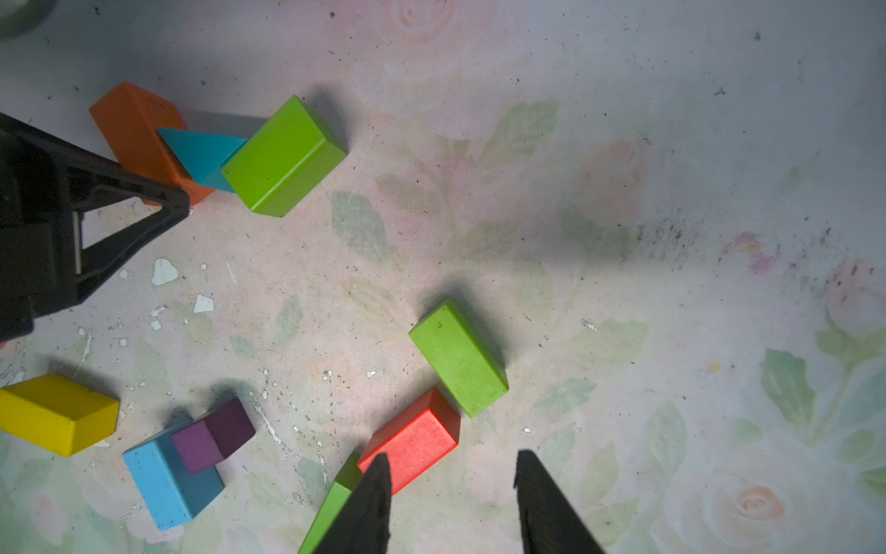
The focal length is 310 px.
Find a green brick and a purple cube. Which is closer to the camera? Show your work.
Green brick: at (284, 160), depth ≈ 17.8 cm
Purple cube: at (210, 439), depth ≈ 20.2 cm
Compare the depths: 17.8 < 20.2
Closer: green brick
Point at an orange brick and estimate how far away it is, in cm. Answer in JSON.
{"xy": [130, 112], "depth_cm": 17.7}
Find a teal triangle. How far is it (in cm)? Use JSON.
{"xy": [201, 151], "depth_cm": 18.2}
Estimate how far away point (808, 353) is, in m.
0.196
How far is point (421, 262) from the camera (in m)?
0.208
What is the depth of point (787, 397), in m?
0.200
